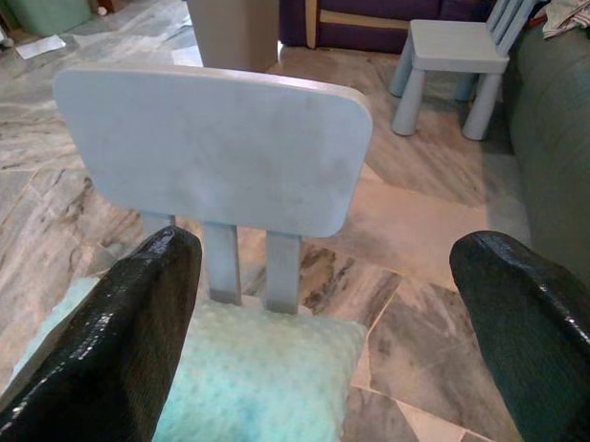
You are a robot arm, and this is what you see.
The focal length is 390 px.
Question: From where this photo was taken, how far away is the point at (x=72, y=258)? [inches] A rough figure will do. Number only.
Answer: 40

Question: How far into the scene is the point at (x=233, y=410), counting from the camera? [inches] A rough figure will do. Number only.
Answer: 16

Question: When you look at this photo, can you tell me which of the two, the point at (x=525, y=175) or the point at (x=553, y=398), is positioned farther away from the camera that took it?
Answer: point at (x=525, y=175)

